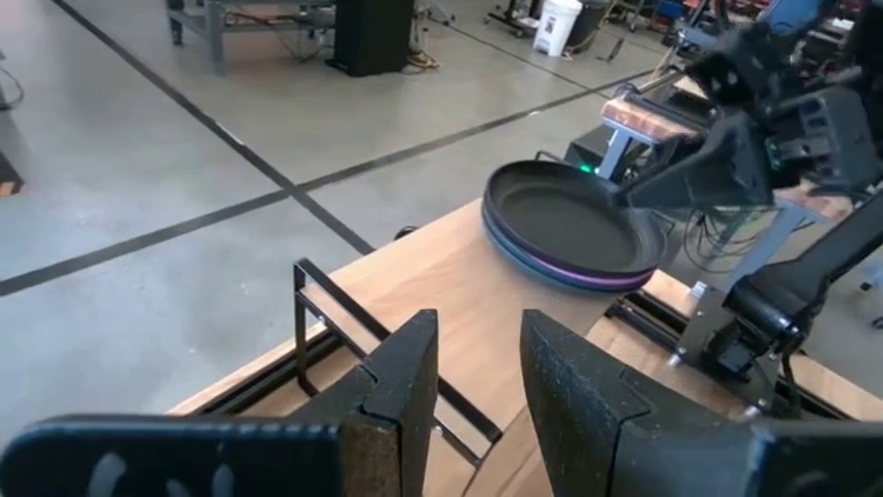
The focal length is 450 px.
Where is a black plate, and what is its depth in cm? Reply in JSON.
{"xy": [553, 213], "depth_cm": 52.3}
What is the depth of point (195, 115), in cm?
263.2
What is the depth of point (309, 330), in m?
0.51
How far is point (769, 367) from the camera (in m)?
0.59
